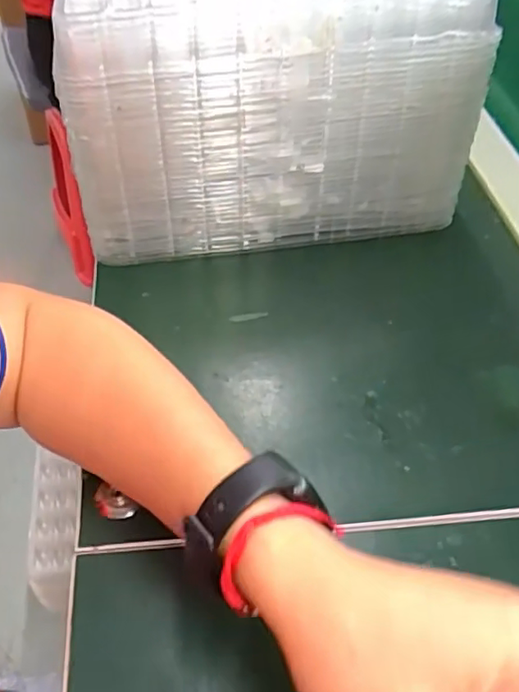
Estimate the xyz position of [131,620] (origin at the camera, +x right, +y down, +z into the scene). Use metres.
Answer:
(-0.059, 0.125, 0.271)

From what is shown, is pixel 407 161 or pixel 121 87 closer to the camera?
pixel 121 87

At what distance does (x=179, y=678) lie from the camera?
0.254 metres

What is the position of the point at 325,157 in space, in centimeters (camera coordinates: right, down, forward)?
(4.1, -12.1, 41.9)

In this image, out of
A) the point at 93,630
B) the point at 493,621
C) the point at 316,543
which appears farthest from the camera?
the point at 93,630

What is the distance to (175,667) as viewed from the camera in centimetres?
25.7

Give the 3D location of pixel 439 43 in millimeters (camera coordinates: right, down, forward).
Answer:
(103, -175, 387)

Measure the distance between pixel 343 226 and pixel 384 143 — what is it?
62 millimetres

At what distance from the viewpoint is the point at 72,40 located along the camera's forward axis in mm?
347

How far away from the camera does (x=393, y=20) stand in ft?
1.226

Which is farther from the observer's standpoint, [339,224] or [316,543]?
[339,224]

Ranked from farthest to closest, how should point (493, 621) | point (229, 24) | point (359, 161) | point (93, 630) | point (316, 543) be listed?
point (359, 161), point (229, 24), point (93, 630), point (316, 543), point (493, 621)

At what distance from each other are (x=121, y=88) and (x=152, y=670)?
0.307 metres

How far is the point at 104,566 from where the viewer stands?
289 mm

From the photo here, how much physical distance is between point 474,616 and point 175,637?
0.460 ft

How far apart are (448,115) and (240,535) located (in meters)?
0.322

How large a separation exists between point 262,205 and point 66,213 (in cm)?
125.9

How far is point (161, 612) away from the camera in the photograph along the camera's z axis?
10.83 inches

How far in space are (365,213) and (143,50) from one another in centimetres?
18.7

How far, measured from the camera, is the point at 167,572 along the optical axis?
28.8cm

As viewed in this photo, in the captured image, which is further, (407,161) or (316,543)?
(407,161)

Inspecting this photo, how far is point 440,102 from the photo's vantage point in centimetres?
41.2

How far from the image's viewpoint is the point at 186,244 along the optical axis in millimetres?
443
